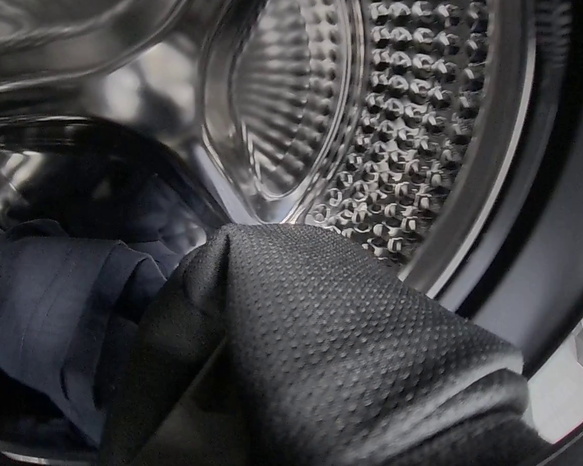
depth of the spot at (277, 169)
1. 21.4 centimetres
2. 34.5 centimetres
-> 2. 34.5 centimetres
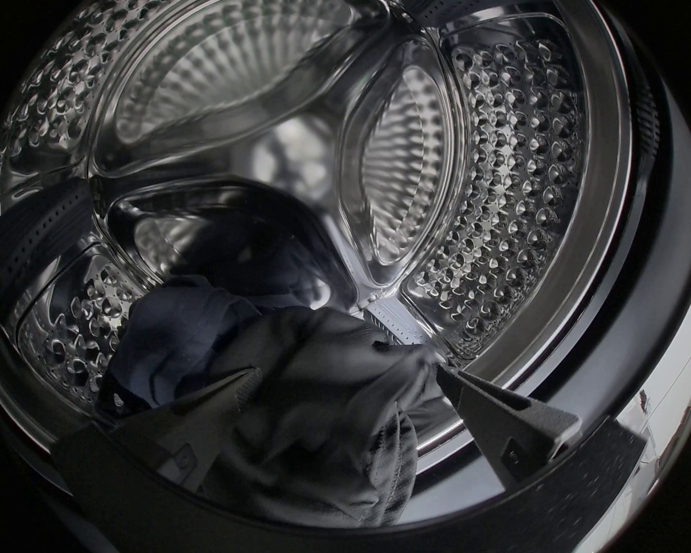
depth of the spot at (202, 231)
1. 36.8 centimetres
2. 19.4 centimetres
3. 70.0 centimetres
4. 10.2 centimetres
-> 2. 19.4 centimetres
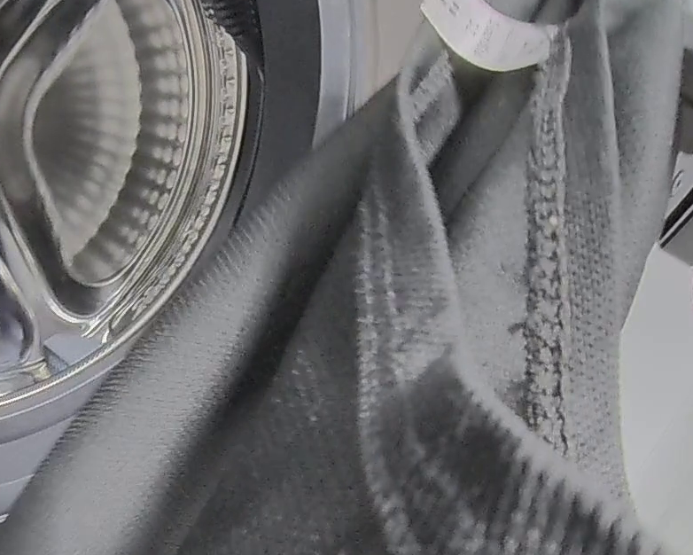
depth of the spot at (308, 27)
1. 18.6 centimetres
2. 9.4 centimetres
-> 1. 18.6 centimetres
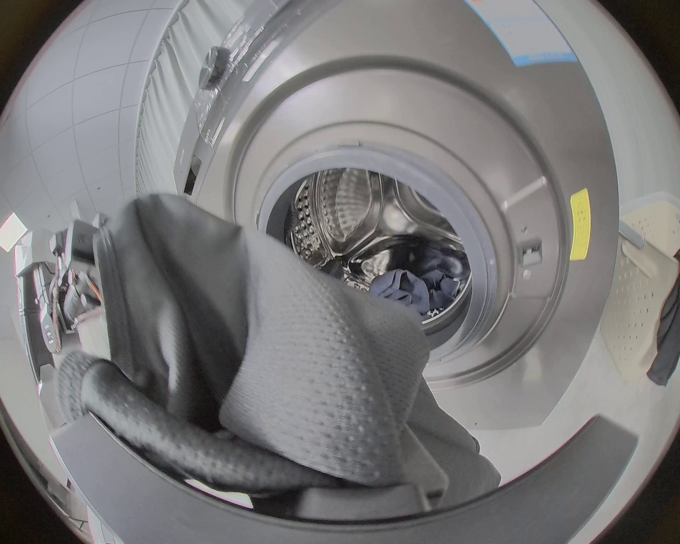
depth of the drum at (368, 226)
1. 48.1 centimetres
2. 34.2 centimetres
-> 1. 48.1 centimetres
